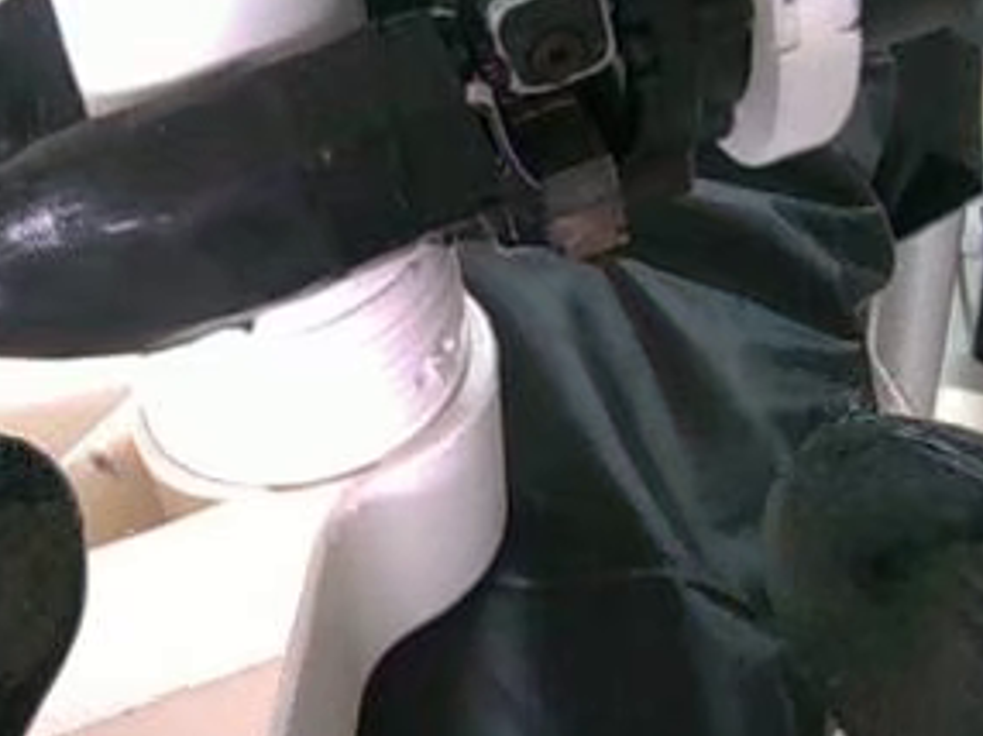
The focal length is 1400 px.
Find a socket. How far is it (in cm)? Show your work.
Pixel: (321, 407)
Endpoints: (151, 463), (469, 324)
Size in pixels = sqrt((469 - 151)^2 + (463 - 324)^2) = 347 px
Physical size: about 5.8 cm
Depth = focal length * physical size / size in pixels = 1400 * 5.8 / 347 = 23.4 cm
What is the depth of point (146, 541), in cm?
22.3
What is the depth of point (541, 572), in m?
0.25
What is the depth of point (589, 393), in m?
0.29
